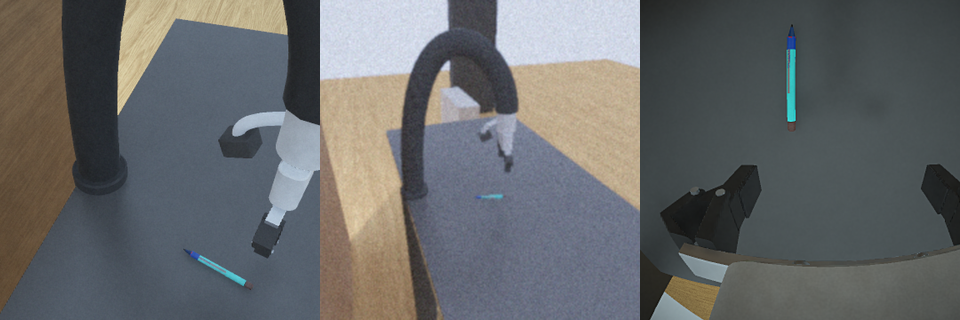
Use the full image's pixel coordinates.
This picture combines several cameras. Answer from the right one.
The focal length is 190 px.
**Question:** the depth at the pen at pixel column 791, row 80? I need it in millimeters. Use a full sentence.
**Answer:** The pen at pixel column 791, row 80 is at a depth of 170 millimeters.

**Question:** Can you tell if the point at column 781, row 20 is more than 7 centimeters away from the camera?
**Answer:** Yes

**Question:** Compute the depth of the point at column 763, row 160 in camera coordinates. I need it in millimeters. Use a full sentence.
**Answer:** The point at column 763, row 160 is at a depth of 222 millimeters.

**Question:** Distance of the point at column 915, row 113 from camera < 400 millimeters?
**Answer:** Yes

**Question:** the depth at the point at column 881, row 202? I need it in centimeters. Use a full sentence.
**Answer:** Looking through the camera, the point at column 881, row 202 is about 22.3 centimeters away.

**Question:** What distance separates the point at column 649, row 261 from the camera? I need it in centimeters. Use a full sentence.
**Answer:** Looking through the camera, the point at column 649, row 261 is about 101.7 centimeters away.

